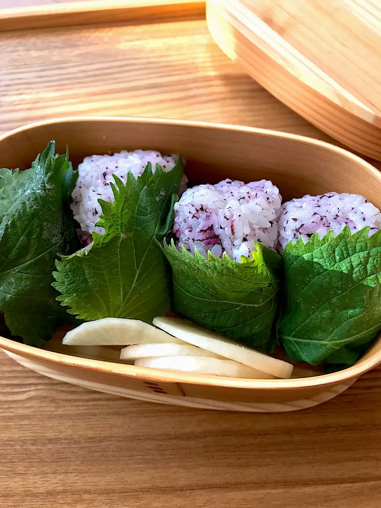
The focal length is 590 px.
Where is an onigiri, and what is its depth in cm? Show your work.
Pixel: (102, 180)
Endpoints: (72, 210), (154, 151)
Apparent size = sqrt((154 - 72)**2 + (210 - 151)**2) = 101 px
Real size ~ 4.5 cm
Distance = focal length * real size / apparent size = 590 * 4.5 / 101 = 26.3 cm
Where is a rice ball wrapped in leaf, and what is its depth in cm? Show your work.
Pixel: (228, 258)
Endpoints: (222, 181), (235, 339)
Apparent size = sqrt((235 - 222)**2 + (339 - 181)**2) = 159 px
Real size ~ 6.6 cm
Distance = focal length * real size / apparent size = 590 * 6.6 / 159 = 24.5 cm
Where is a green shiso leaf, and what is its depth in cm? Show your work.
Pixel: (124, 252)
Endpoints: (92, 319), (179, 157)
Apparent size = sqrt((179 - 92)**2 + (319 - 157)**2) = 184 px
Real size ~ 7.8 cm
Distance = focal length * real size / apparent size = 590 * 7.8 / 184 = 25.0 cm
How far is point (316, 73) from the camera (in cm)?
25.9
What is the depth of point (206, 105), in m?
0.297
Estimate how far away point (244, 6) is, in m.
0.270
